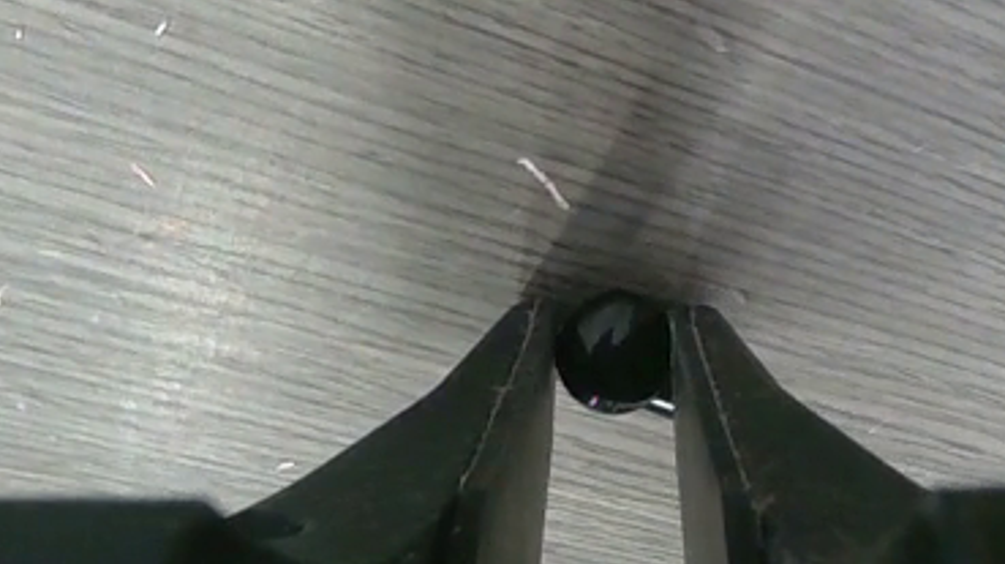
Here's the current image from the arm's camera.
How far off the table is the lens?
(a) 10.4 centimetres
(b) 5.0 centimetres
a
